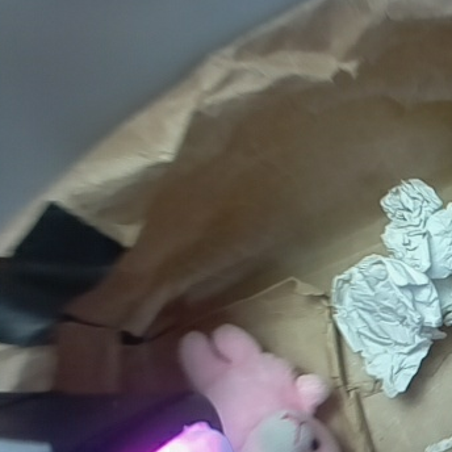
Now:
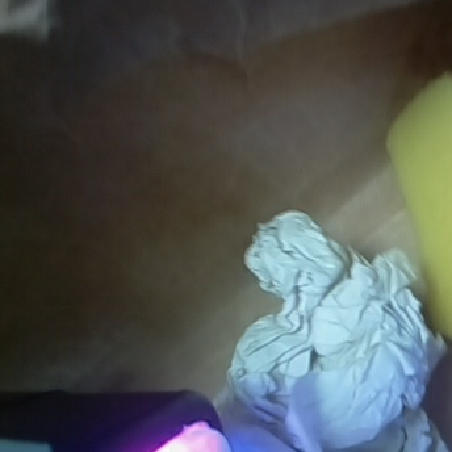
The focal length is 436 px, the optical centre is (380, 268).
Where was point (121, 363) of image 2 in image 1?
[275, 255]
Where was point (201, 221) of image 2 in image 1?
[350, 184]
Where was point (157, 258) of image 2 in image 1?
[320, 198]
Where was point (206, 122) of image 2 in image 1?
[374, 131]
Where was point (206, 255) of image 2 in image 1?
[346, 205]
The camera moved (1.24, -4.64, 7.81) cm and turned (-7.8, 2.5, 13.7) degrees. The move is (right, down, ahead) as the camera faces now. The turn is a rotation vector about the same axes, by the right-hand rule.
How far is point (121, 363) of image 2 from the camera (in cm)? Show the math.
Match in image 1: (275, 255)
Lens distortion: too large to triangulate
Depth ≈ 11.8 cm
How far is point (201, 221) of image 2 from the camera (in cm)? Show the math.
Match in image 1: (350, 184)
Lens distortion: small
With the camera's turn undone = (350, 184) rotated by (7.8, -2.5, -13.7) degrees = (302, 133)
Parallax in x = 302 − 201 = 101 px
Pixels from centre = 302 − 380 = -78 px
Depth = (focal length × move right − pixels from centre × move ahead) ÷ parallax = (436 × 1.24 − (-78) × 7.81) ÷ 101 = (540.64 − (-609.18)) ÷ 101 = 1149.82 ÷ 101 = 11.4 cm
